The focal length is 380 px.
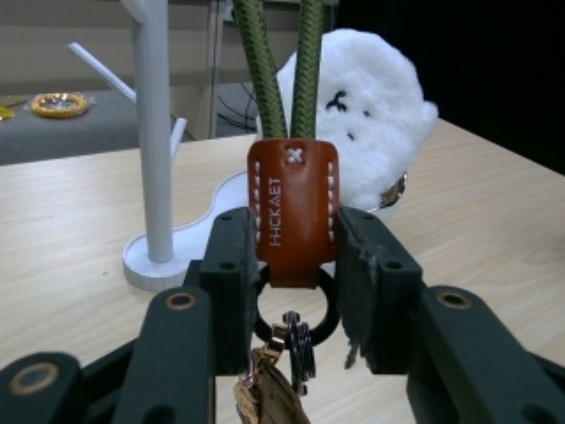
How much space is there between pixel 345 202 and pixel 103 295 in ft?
0.65

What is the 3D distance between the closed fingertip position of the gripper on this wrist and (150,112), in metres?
0.16

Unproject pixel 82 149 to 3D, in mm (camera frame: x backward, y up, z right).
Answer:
(-1749, 295, -942)

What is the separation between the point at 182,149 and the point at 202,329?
451 millimetres

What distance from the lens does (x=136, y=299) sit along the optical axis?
0.28 m

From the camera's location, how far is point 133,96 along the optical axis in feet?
0.76

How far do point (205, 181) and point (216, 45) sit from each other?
1.35 meters

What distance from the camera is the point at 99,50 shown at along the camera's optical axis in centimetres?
141.0

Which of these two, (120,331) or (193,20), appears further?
(193,20)

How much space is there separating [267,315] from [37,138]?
192.2 centimetres

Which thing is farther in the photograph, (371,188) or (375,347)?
(371,188)

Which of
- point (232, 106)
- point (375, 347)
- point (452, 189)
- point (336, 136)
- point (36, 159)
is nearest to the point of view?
point (375, 347)

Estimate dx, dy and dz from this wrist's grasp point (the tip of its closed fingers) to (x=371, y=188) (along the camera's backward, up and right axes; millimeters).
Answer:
(-194, 26, 66)

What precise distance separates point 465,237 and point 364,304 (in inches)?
15.13

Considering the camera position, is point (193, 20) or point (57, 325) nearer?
point (57, 325)

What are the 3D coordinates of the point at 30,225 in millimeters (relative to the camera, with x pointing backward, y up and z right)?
(-327, -12, -224)

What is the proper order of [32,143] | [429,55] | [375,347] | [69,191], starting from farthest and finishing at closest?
[32,143]
[429,55]
[69,191]
[375,347]

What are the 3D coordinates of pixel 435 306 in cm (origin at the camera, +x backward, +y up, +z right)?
(-6.7, -1.6, 2.6)

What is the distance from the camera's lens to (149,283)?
0.28 meters

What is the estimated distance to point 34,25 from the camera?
4.161 ft

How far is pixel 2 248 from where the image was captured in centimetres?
30.0

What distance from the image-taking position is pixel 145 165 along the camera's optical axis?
24.8 cm

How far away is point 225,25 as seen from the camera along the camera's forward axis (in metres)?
1.61

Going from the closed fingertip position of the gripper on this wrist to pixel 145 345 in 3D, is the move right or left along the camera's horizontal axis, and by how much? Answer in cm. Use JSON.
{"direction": "left", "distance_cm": 2.4}

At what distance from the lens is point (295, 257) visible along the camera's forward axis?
0.284 ft

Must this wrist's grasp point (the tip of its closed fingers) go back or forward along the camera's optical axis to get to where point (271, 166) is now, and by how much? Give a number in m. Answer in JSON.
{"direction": "back", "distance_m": 0.029}

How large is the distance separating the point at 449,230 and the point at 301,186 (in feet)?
1.25
